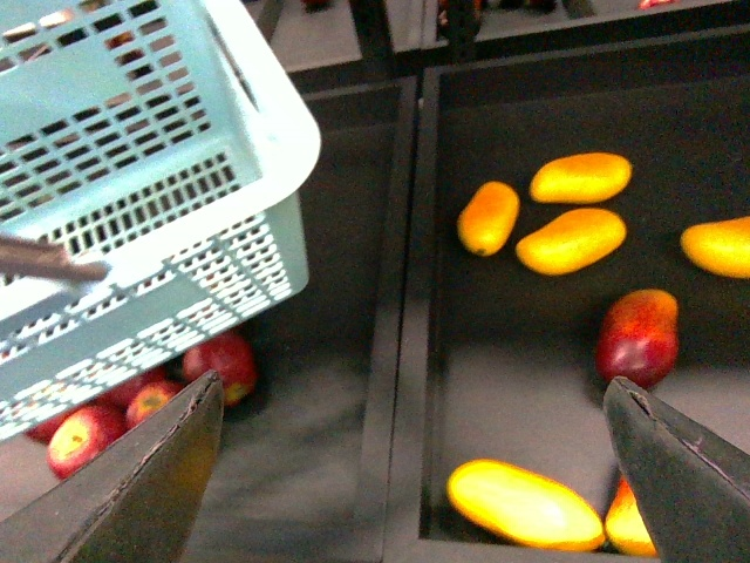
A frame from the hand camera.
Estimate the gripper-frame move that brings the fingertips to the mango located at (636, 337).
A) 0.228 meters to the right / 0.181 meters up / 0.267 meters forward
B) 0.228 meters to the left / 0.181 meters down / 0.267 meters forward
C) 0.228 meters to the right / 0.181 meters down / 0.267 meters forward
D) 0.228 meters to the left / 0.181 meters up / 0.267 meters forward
C) 0.228 meters to the right / 0.181 meters down / 0.267 meters forward
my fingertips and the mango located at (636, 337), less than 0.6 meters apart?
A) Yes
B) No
A) Yes
